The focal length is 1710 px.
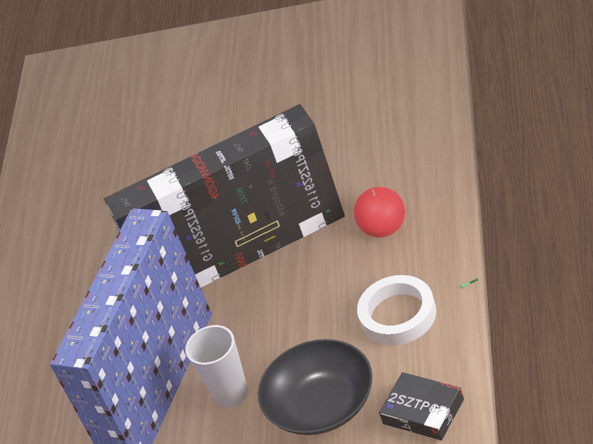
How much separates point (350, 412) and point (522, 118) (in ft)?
5.640

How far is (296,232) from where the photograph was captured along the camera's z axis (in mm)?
2473

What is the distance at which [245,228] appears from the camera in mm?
2429

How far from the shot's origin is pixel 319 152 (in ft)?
7.867

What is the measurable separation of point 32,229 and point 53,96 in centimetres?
31.0

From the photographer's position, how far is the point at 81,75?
288.4 centimetres

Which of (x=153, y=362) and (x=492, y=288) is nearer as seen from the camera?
(x=153, y=362)

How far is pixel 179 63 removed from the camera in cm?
284.0

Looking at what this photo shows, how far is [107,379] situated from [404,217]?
51.8 cm

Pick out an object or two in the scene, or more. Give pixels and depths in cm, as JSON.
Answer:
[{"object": "cup", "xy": [218, 364], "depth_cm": 222.0}, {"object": "bowl", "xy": [315, 386], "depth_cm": 227.9}]

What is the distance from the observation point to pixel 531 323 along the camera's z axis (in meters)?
3.405

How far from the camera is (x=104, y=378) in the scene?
215.1 centimetres

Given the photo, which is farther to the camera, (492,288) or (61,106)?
(492,288)

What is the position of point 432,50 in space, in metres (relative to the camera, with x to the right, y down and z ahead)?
(0.215, -0.271, 2.701)

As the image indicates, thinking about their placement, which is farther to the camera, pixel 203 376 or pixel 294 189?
pixel 294 189

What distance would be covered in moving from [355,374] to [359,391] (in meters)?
0.029

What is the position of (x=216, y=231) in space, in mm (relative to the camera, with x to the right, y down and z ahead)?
(-113, 14, 2411)

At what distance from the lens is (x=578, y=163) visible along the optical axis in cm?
367.9
